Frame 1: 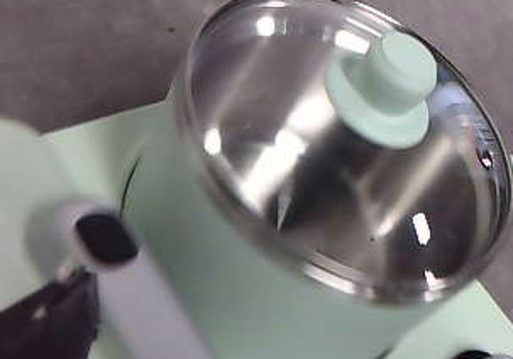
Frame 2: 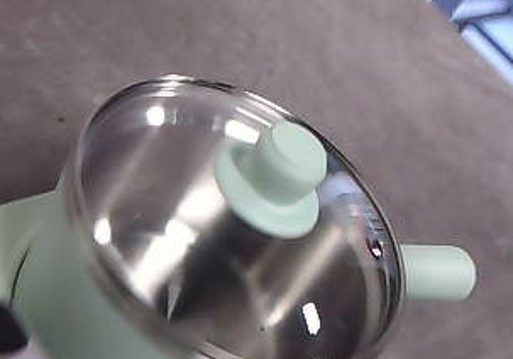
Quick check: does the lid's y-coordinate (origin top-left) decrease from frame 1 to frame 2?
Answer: No.
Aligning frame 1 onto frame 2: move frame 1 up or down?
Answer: Down.
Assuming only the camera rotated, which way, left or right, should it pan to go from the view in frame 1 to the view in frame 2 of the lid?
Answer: Right.
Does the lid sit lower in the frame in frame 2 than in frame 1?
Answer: Yes.
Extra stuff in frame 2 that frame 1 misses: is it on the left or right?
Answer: Right.
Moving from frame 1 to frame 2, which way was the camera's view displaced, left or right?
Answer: Right.
